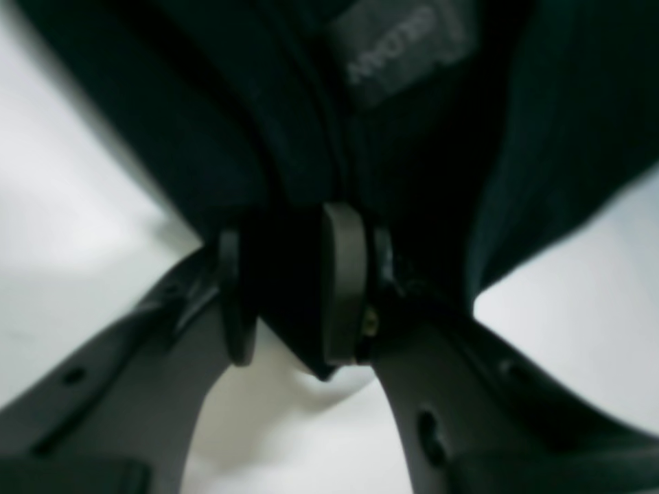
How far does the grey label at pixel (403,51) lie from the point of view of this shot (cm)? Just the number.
12.1
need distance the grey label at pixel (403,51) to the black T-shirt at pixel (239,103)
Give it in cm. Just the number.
5.5
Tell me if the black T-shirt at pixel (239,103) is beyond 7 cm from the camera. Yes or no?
yes
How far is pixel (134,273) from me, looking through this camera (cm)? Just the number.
11.8
